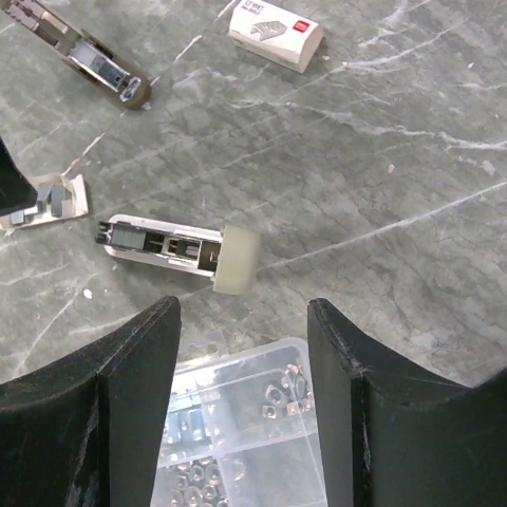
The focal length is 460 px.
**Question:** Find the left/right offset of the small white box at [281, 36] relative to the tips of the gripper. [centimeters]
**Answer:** right by 1.8

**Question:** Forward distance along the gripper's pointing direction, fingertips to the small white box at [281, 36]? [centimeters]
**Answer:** 20.1

